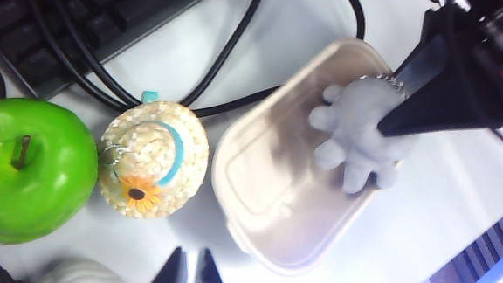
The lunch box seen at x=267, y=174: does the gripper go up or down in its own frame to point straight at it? Down
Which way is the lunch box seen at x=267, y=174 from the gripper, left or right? Right
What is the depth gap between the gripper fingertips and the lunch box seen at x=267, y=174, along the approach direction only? 0.180 m
